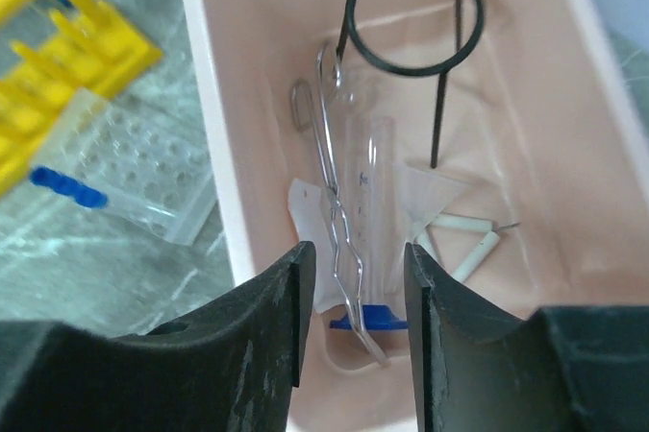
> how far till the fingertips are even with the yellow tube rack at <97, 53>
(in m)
0.239 m
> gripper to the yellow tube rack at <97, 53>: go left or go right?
left
